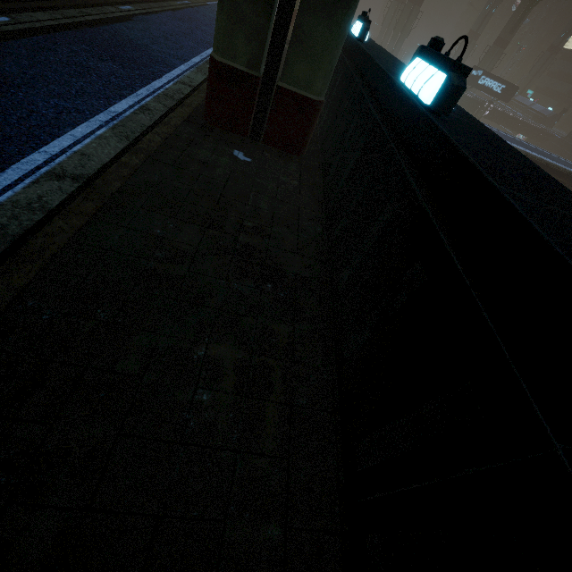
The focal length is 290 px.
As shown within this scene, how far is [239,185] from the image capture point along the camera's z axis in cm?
467

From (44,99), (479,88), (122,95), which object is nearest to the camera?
(44,99)

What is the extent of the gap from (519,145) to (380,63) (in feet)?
72.7

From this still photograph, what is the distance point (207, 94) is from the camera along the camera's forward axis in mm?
5586

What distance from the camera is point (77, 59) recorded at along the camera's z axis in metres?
5.93

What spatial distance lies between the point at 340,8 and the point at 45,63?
5414mm

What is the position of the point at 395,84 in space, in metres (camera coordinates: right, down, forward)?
(1.43, -2.64, 3.74)

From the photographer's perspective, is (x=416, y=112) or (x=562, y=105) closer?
(x=416, y=112)

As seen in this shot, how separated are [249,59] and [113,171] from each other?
322 centimetres

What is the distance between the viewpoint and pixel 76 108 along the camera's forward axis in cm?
464

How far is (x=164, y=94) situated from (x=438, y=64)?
5.66m

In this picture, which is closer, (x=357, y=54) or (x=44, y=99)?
(x=44, y=99)

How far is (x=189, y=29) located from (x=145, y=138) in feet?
33.0

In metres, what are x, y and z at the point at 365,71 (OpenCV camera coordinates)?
(1.48, -3.98, 5.30)

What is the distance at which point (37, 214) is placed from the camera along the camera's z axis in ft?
9.99

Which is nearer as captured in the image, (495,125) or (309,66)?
(309,66)

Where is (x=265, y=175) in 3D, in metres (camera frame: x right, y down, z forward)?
(-0.36, -2.00, 5.18)

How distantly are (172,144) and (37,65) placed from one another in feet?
10.0

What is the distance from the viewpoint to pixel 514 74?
7750 centimetres

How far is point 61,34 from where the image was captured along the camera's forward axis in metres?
6.55

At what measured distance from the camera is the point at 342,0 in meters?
4.47

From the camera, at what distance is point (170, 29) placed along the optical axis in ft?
33.0

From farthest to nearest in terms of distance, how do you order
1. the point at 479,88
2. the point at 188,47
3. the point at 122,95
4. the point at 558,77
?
the point at 558,77 → the point at 479,88 → the point at 188,47 → the point at 122,95
